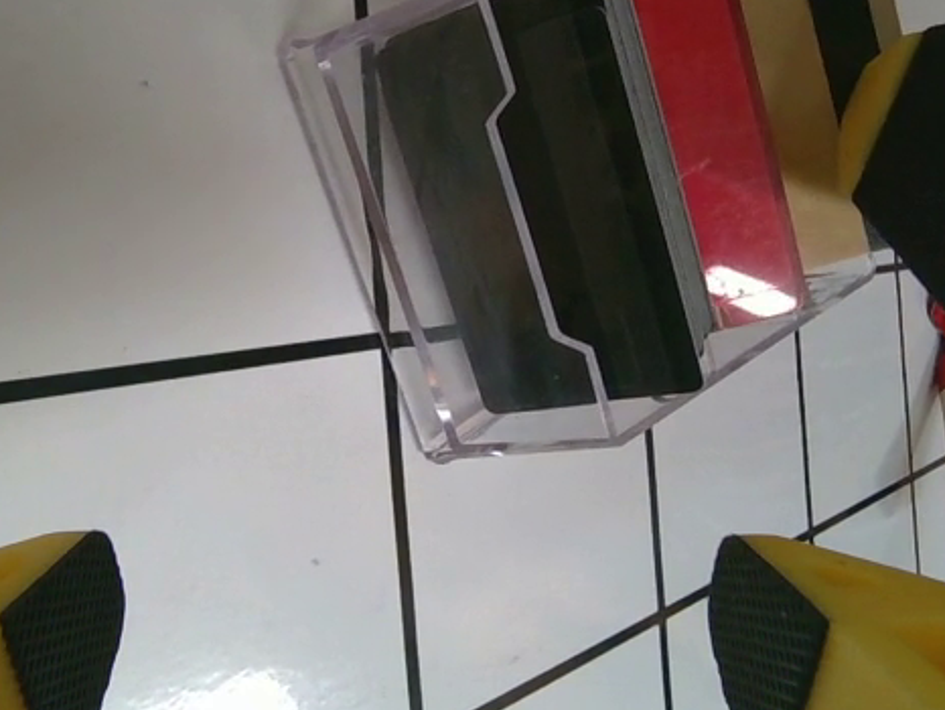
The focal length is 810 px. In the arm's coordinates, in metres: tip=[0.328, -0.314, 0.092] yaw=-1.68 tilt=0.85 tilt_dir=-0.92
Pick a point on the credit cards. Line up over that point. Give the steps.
Credit cards: at (712, 132)
Going straight down, the gripper lands at: (146, 479)
Error right in the picture ≈ 0.104 m
Error up in the picture ≈ 0.074 m
Picture right, in the arm's axes = (cos(yaw), sin(yaw)) = (cos(-1.68), sin(-1.68)) = (-0.109, -0.994)
Picture up, in the arm's axes = (-sin(yaw), cos(yaw)) = (0.994, -0.109)
Move = error right · picture right + error up · picture up = 0.104 · (-0.109, -0.994) + 0.074 · (0.994, -0.109) = (0.062, -0.111) m
Target = tip + move = (0.328, -0.314) + (0.062, -0.111) = (0.390, -0.425) m
Length of the move = √(0.062² + (-0.111)²) = 0.127 m
Lined up before moving (within 0.02 m)? 0.127 ≥ 0.02, so no
